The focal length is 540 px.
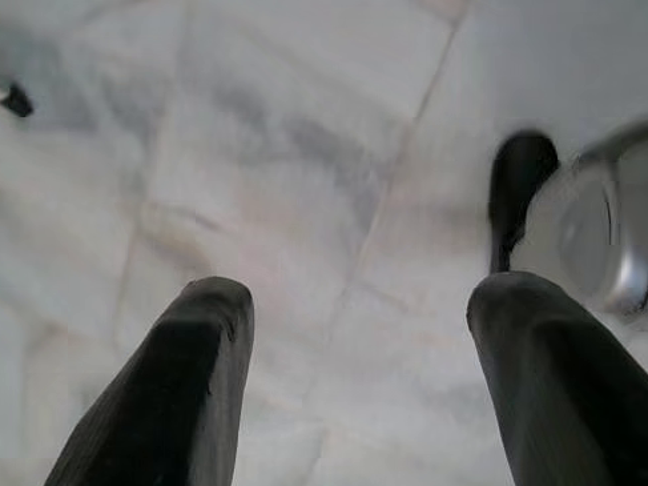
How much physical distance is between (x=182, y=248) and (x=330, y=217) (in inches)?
7.43

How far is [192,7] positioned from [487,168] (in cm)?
37.2

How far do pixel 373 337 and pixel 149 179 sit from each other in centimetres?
33.1

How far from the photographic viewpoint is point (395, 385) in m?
0.66

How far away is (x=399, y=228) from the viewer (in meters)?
0.62

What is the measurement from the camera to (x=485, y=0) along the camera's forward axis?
56.6cm

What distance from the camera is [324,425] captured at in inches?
26.87

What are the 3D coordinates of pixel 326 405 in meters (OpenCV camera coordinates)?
(0.004, 0.205, 0.677)

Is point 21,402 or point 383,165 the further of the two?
point 21,402

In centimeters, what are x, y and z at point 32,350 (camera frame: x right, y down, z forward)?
(-42.3, 15.7, 78.4)

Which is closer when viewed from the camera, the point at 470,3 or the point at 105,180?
the point at 470,3

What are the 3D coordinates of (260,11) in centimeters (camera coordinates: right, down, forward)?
(-6.9, -25.2, 60.2)

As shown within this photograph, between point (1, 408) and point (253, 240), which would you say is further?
point (1, 408)

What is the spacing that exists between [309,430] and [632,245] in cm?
53.7

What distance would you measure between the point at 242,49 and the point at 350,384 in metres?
0.41

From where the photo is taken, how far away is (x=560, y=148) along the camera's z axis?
57.9cm

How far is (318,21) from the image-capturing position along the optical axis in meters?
0.59

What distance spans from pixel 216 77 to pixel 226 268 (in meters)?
0.22

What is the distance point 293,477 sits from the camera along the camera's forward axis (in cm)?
70.5

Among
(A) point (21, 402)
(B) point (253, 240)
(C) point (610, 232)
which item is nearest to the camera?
(C) point (610, 232)

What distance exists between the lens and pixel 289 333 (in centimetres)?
66.7

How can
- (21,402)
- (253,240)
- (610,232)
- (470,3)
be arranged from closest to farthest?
(610,232)
(470,3)
(253,240)
(21,402)

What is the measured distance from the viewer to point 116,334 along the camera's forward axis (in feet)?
2.37
